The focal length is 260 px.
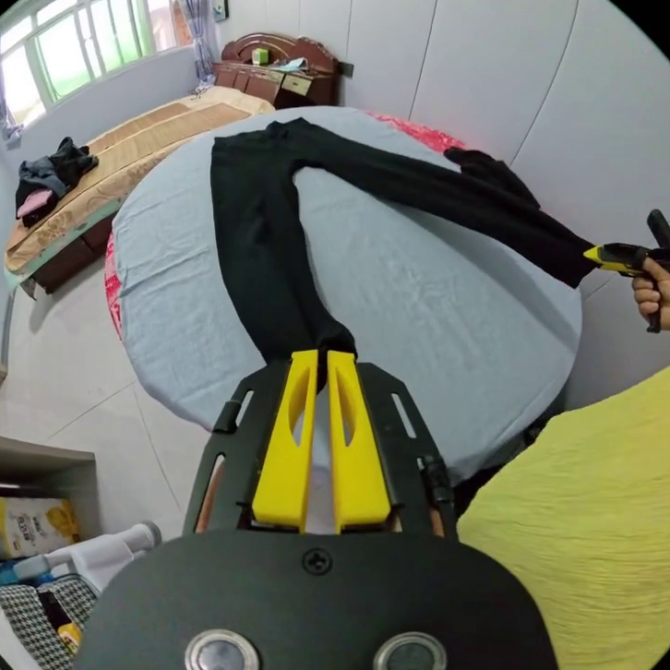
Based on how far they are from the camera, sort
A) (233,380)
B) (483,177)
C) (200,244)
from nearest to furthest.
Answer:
(233,380) → (200,244) → (483,177)

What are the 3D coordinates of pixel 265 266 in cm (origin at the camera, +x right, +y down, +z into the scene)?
(-14.5, -14.7, 53.0)

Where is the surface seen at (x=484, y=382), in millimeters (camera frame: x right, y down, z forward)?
(296, 88, 465)

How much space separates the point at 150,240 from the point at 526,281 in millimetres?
1018

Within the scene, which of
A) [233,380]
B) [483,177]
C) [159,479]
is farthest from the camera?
[159,479]

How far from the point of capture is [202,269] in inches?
20.53

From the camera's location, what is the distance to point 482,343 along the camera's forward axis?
50.5cm

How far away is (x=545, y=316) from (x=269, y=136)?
1.11m

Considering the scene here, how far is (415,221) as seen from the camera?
0.66 m

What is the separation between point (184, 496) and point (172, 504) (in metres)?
0.10

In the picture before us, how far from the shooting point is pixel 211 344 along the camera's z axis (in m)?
0.45

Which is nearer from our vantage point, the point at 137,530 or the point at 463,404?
the point at 463,404

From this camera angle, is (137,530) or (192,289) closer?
(192,289)

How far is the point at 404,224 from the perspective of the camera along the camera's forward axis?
2.113 feet

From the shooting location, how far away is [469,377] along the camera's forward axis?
18.34 inches

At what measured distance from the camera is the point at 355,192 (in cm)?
69.1

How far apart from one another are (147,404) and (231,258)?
49.05 inches

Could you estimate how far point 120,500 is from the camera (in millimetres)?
972

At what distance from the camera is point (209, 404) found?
398 mm

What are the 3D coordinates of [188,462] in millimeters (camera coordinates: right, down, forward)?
(-776, 669, 1140)

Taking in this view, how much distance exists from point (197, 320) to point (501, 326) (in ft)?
2.14

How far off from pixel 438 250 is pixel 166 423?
4.953 ft

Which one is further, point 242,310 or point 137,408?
point 137,408
